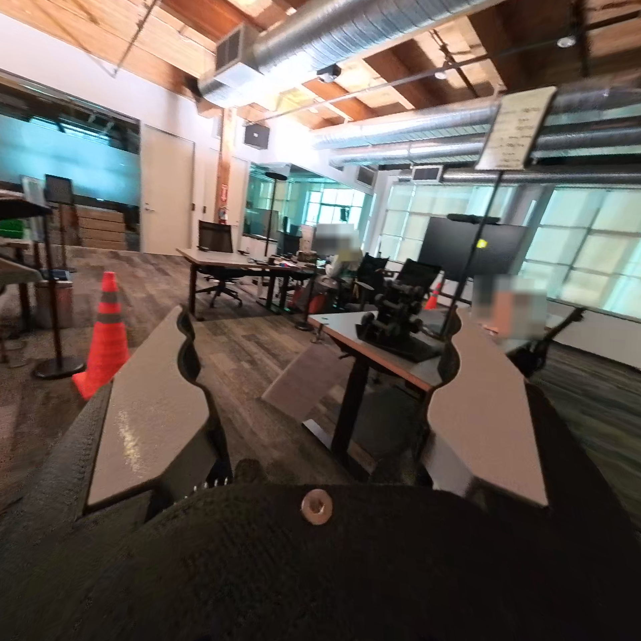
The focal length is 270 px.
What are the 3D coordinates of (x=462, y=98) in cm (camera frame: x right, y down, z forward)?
(217.1, -339.0, 411.0)

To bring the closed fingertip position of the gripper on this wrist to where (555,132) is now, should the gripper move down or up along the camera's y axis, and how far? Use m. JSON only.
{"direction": "up", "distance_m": 2.357}

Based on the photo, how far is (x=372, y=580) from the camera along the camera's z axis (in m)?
0.042

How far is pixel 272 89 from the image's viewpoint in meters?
3.301

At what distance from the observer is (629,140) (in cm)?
300.7

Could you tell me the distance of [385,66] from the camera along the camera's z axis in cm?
340.5

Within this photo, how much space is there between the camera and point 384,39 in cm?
206.2

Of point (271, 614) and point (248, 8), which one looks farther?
point (248, 8)

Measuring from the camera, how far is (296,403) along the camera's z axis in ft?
4.958

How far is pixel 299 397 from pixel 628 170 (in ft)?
19.023

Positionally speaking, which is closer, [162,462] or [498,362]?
[162,462]

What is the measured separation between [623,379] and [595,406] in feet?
6.168

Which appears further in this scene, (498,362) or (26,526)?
(498,362)

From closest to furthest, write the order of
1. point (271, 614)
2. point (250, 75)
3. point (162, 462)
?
point (271, 614) < point (162, 462) < point (250, 75)

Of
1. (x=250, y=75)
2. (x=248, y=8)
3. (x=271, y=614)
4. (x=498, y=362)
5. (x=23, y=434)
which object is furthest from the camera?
(x=248, y=8)

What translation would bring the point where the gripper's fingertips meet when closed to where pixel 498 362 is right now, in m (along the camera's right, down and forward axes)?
(0.059, 0.027, -0.064)

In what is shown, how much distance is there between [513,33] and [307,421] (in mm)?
4336

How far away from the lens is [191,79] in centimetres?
499.6

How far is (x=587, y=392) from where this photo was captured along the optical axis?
3118 millimetres

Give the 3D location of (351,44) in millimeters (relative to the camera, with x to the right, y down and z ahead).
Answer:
(249, -2226, 2167)

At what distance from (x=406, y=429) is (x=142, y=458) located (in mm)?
1983

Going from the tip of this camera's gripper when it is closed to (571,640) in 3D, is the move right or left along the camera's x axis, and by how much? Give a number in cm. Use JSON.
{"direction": "right", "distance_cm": 3.5}

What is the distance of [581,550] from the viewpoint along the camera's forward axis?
0.156ft

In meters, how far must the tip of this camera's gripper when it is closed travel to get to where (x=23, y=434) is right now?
1.828

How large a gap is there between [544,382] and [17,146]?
8.231 meters

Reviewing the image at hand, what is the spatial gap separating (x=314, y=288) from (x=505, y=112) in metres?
2.736

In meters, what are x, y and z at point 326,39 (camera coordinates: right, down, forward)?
(0.050, -2.258, 2.164)
